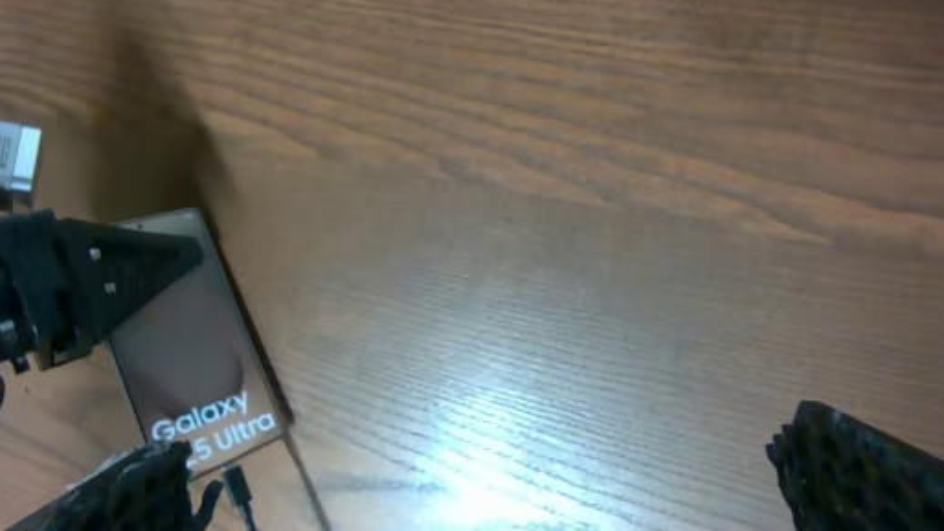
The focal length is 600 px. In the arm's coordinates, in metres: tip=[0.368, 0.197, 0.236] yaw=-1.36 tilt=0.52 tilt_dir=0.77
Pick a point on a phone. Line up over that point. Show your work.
Phone: at (201, 384)
Going straight down, the gripper lands at: (593, 323)
Gap right in the image ≈ -0.238 m
Gap up in the image ≈ -0.044 m
Image right, in the arm's axes = (cos(yaw), sin(yaw)) = (cos(-1.36), sin(-1.36)) = (0.209, -0.978)
Image up, in the arm's axes = (-sin(yaw), cos(yaw)) = (0.978, 0.209)
Move = gap right × image right + gap up × image up = -0.238 × (0.209, -0.978) + (-0.044) × (0.978, 0.209) = (-0.093, 0.224) m
Goal = tip + move = (0.368, 0.197) + (-0.093, 0.224) = (0.275, 0.421) m
Distance to move = √((-0.093)² + 0.224²) = 0.243 m
Lined up before moving (within 0.02 m)? 0.243 ≥ 0.02, so no
